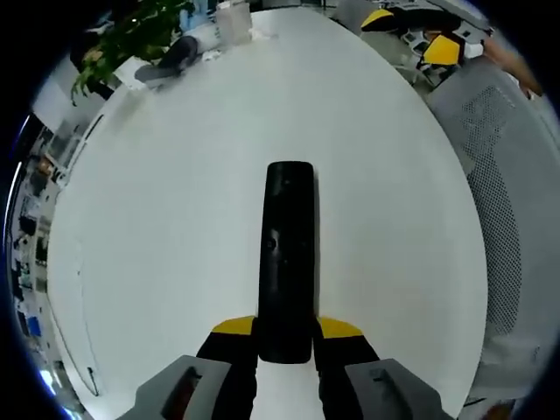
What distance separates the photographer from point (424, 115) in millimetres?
167

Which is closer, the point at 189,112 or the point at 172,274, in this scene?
the point at 172,274

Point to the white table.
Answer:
[174,227]

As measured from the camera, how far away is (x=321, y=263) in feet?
0.43

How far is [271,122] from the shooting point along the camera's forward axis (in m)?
0.17

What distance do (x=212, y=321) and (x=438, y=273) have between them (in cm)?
19.6

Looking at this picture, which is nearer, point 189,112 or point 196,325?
point 196,325

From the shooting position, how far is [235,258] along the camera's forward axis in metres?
0.14

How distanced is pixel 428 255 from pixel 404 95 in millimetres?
221

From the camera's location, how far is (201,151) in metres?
0.17

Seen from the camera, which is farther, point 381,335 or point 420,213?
point 420,213

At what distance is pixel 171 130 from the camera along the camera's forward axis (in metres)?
0.19

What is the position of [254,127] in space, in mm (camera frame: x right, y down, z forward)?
(-38, -103, 174)

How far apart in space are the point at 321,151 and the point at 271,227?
90 mm

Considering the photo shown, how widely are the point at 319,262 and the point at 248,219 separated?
2.58 inches

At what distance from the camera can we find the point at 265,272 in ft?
0.36

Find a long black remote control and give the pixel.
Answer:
[288,258]

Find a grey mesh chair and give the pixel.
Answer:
(499, 157)

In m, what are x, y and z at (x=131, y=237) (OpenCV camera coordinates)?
(-0.180, 0.014, 0.154)

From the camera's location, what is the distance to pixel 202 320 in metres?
0.13
